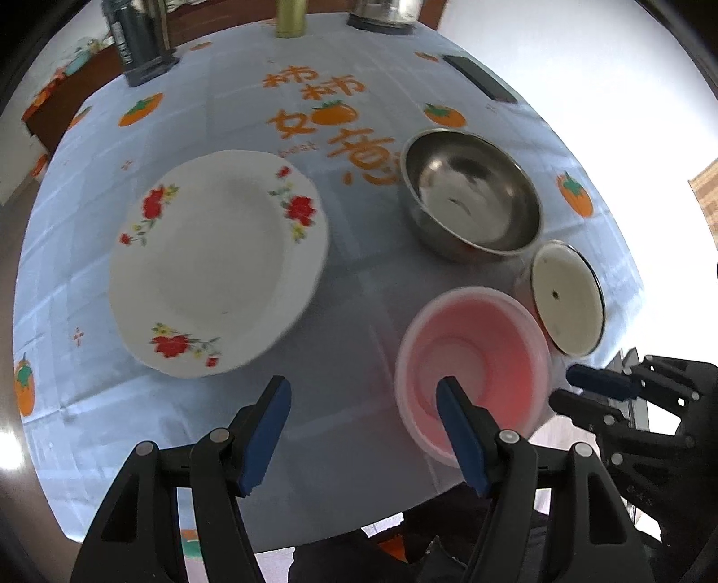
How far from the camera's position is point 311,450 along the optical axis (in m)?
0.18

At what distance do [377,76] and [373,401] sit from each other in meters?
0.43

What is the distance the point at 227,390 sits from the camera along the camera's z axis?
18.1 centimetres

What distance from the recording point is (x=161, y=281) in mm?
174

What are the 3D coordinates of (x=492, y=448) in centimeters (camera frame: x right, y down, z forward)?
(3.9, 4.2, 6.8)

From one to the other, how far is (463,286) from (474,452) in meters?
0.17

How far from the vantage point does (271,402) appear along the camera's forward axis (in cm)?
9.3

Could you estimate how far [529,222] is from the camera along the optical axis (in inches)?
7.61

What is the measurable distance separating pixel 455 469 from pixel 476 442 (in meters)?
0.15

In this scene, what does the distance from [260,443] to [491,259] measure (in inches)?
7.02

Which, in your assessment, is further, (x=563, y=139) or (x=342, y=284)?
(x=563, y=139)

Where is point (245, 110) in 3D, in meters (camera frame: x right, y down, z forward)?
(-0.144, -0.245, 0.254)

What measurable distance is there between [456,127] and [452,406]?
0.34 m

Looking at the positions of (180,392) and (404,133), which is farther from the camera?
(404,133)

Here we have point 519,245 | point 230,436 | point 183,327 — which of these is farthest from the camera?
point 519,245

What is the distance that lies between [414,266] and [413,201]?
0.211 ft

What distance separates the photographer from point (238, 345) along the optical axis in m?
0.15

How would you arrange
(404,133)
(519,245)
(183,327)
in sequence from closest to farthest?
1. (183,327)
2. (519,245)
3. (404,133)

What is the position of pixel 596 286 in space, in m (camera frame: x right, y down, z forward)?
(0.228, -0.022, 0.196)

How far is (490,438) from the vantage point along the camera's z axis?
0.237 ft

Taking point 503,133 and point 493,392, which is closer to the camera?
point 493,392

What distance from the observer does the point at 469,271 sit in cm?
23.0

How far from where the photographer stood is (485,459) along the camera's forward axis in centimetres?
6.6
